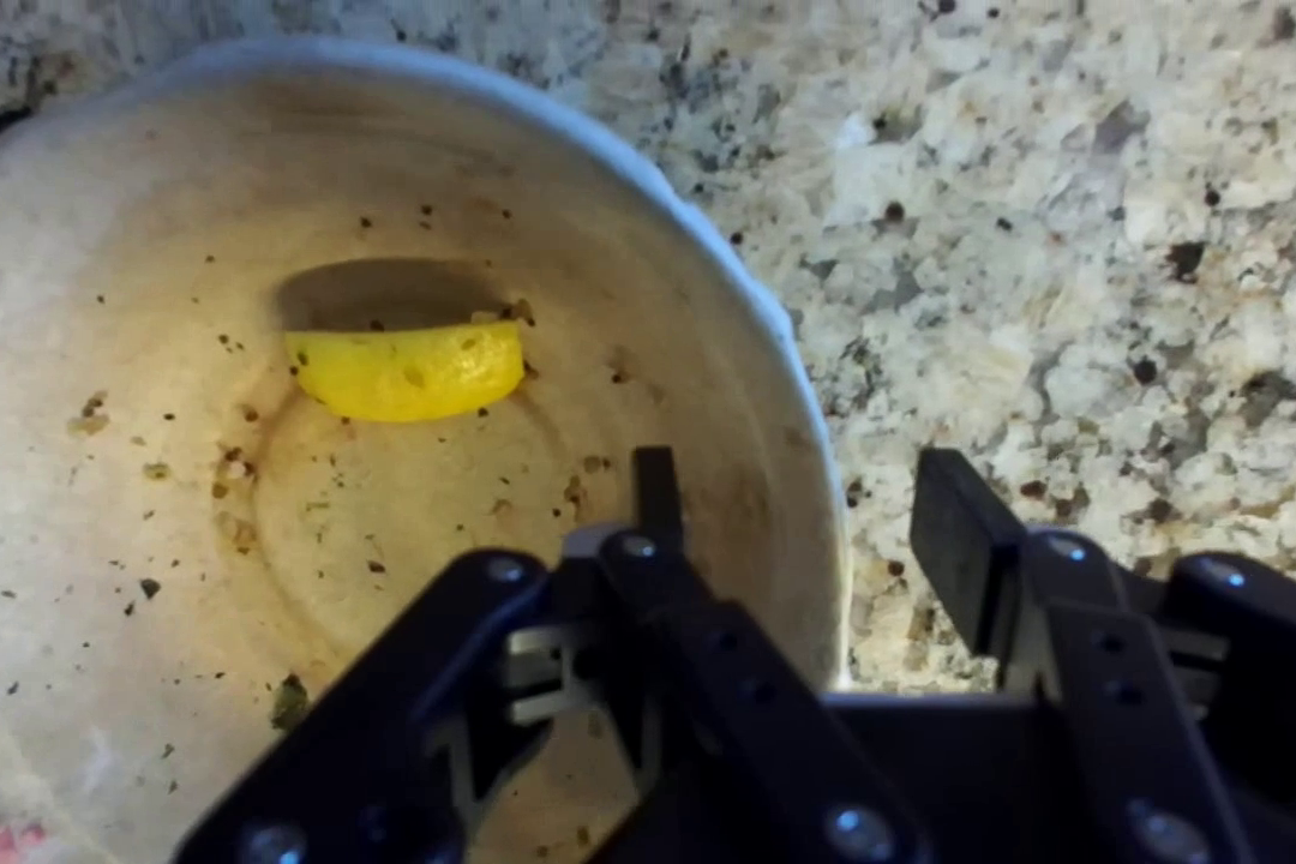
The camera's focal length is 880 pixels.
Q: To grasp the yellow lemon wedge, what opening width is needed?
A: I'd say 0.9 inches.
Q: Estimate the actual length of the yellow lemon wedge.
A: I'd guess 2.1 inches.
